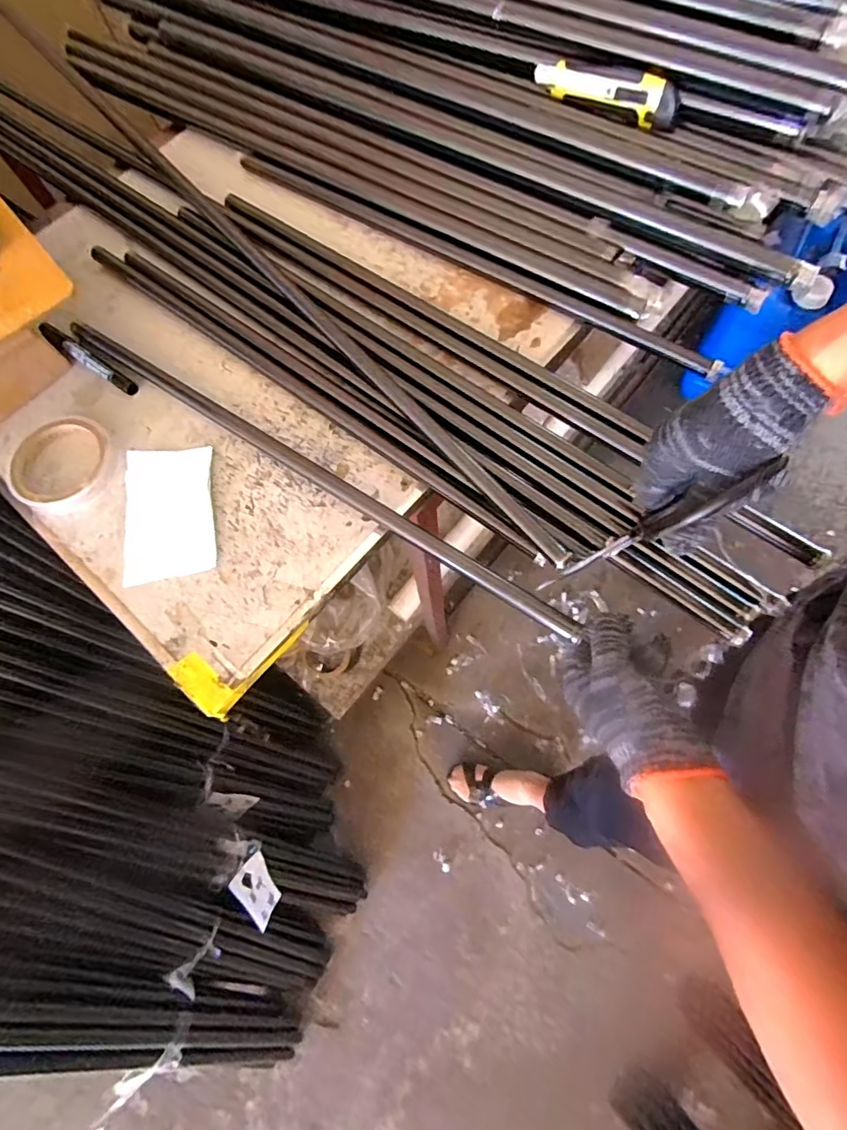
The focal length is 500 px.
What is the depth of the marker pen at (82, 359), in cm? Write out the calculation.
Edge pixels: (38, 328), (137, 394)
Real size across the line of sight ≈ 12.1 cm
Size in the image = √((137 - 38)² + (394 - 328)²) = 119 px
Depth = focal length · real size / size in the image = 500 · 12.1 / 119 = 50.8 cm
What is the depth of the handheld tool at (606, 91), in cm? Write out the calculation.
Edge pixels: (537, 64), (677, 111)
Real size across the line of sight ≈ 15.8 cm
Size in the image = √((677 - 537)² + (111 - 64)²) = 148 px
Depth = focal length · real size / size in the image = 500 · 15.8 / 148 = 53.4 cm
